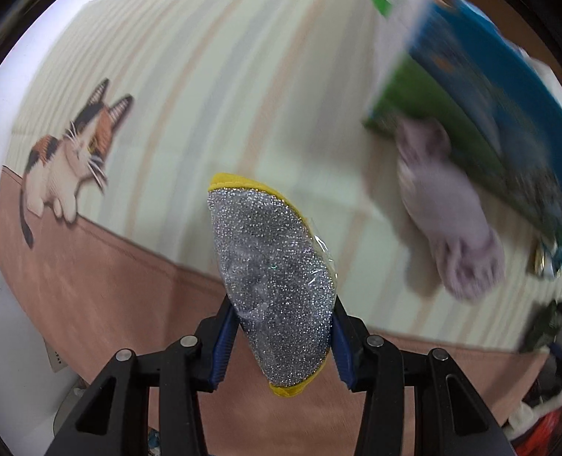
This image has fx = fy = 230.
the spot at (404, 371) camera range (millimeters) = 62
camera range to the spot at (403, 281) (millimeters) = 158
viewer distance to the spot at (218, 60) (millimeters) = 165
